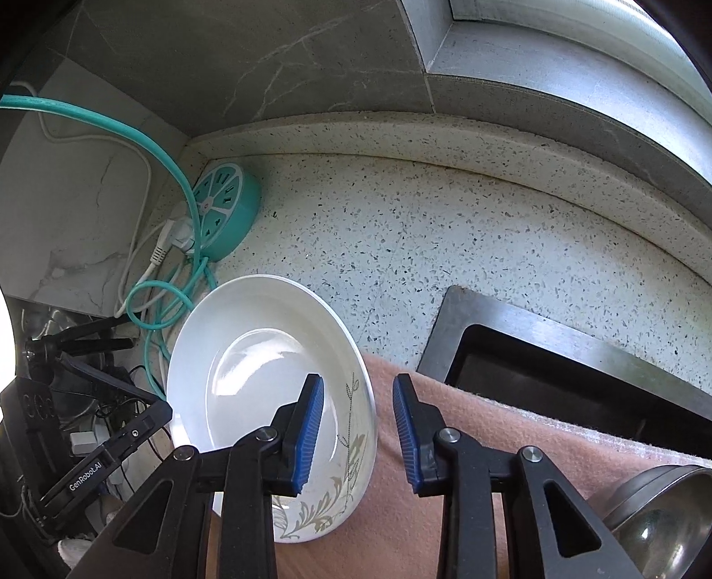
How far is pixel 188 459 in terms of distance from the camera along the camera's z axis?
0.059m

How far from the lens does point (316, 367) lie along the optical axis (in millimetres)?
167

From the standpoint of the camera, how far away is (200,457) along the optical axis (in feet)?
0.209

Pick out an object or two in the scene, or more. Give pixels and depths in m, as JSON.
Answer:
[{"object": "speckled stone counter", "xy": [446, 231], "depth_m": 0.195}]

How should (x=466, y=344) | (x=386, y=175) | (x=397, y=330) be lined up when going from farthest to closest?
(x=386, y=175) > (x=397, y=330) > (x=466, y=344)

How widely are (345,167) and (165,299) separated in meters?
0.284

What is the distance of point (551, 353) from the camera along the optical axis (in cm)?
14.5

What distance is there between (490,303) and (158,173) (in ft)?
1.412

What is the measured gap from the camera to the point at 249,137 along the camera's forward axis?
10.35 inches

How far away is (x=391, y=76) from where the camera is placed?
14.6 centimetres

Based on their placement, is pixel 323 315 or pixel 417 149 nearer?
pixel 323 315

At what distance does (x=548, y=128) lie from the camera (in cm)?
12.4

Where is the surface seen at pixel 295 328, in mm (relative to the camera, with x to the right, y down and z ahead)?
(-38, 25, 172)

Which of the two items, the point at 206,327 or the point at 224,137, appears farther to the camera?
the point at 224,137

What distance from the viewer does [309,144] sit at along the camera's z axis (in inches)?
9.85

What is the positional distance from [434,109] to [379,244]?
113 mm

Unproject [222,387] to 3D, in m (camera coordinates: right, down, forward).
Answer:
(-0.105, 0.075, 0.190)

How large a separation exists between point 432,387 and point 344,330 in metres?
0.057
